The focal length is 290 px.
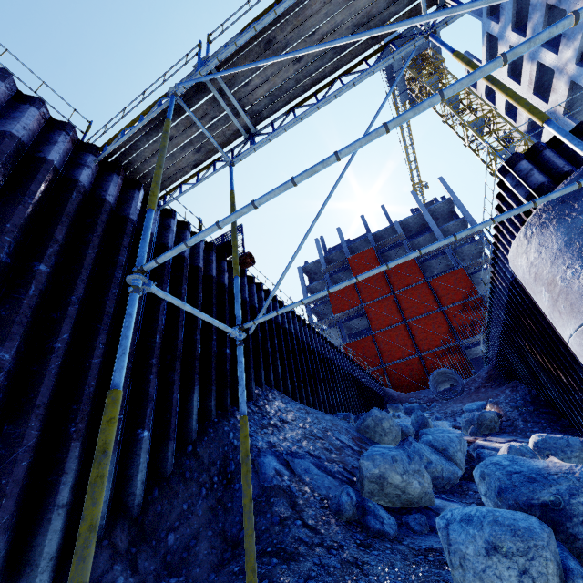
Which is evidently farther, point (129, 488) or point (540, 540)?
point (129, 488)

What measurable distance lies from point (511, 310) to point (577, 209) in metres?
9.77

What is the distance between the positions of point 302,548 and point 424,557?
1398mm

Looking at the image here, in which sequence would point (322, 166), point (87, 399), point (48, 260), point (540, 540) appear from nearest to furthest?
point (322, 166), point (540, 540), point (87, 399), point (48, 260)

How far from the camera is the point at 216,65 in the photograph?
4723 millimetres

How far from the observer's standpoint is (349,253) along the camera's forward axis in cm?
4397

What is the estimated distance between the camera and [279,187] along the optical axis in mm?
2168

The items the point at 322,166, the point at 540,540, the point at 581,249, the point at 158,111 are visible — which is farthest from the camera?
the point at 158,111

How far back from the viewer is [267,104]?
5789 millimetres

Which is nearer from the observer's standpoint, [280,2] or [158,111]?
[280,2]

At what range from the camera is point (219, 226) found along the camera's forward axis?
235 centimetres

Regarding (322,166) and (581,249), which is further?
(581,249)

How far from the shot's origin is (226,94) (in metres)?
5.54

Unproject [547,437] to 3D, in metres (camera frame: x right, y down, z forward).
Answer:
(6.50, 3.71, 7.39)

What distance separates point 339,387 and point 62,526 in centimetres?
1186

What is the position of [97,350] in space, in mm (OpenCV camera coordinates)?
(-2861, 868, 4309)

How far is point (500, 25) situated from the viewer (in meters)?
26.4

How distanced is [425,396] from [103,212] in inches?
924

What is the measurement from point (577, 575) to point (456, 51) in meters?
6.04

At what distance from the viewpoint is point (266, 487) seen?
4.38 m

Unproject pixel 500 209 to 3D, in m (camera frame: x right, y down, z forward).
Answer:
(6.37, -2.51, 8.88)

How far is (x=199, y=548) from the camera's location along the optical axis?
357cm

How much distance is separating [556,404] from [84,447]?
15404 millimetres
